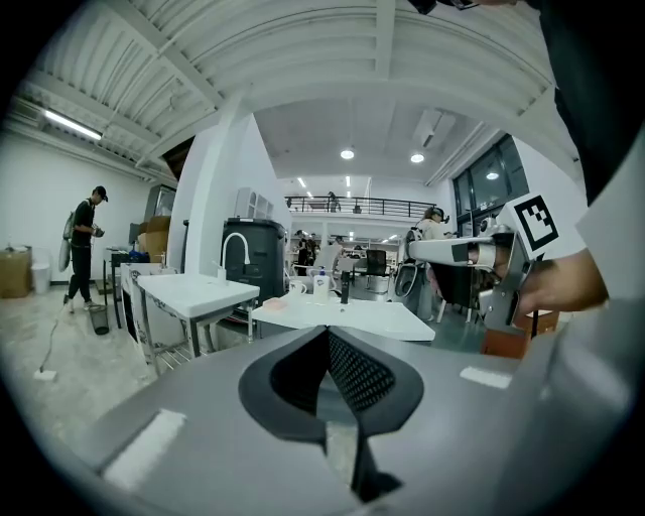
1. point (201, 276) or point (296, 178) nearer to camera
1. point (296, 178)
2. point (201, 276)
2. point (201, 276)
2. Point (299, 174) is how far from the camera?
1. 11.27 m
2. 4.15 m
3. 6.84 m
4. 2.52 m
3. 6.84 m
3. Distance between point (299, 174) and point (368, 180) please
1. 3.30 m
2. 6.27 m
1. 3.30 m
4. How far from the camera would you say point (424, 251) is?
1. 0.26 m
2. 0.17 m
2. 0.17 m
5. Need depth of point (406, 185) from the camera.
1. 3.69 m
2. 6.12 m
2. 6.12 m
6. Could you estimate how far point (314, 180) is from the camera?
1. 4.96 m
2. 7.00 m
2. 7.00 m
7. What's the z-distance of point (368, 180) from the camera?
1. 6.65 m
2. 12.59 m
1. 6.65 m
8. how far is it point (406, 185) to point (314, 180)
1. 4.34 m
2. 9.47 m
1. 4.34 m
